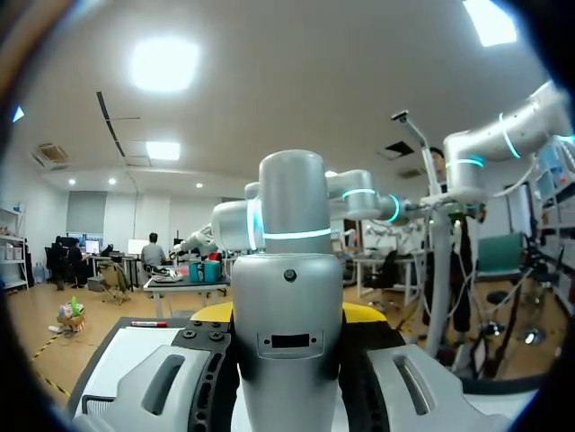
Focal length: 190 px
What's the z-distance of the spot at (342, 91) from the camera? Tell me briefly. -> It's about 1.68 m away.
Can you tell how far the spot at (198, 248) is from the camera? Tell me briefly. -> 1.55 m.
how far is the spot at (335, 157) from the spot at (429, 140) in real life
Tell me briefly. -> Approximately 1.79 m.
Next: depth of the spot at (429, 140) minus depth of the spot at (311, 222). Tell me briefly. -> The spot at (429, 140) is 2.13 m farther back.
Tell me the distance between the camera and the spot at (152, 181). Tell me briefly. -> About 3.43 m from the camera.
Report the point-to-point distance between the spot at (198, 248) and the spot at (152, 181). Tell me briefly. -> They're about 3.24 m apart.
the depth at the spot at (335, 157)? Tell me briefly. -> Approximately 3.34 m.
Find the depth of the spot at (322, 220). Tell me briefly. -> The depth is 0.26 m.
